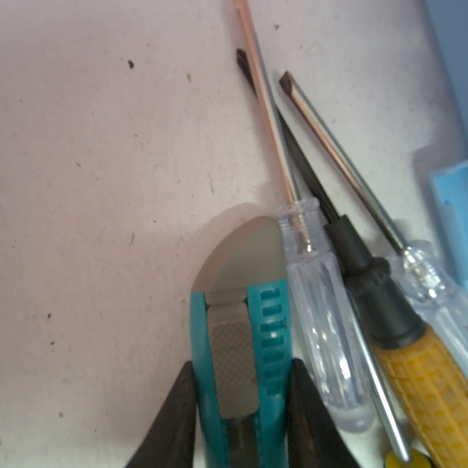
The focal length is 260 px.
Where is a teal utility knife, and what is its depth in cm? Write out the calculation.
Position in the image: (239, 311)
Edges: (191, 346), (290, 341)
Span in pixels = √((290 − 191)² + (346 − 341)²) = 99 px
Actual span ≈ 3.2 cm
Depth = focal length × actual span ÷ span in pixels = 260 × 3.2 ÷ 99 = 8.4 cm
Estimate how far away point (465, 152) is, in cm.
9.5
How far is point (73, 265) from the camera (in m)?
0.096
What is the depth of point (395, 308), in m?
0.085
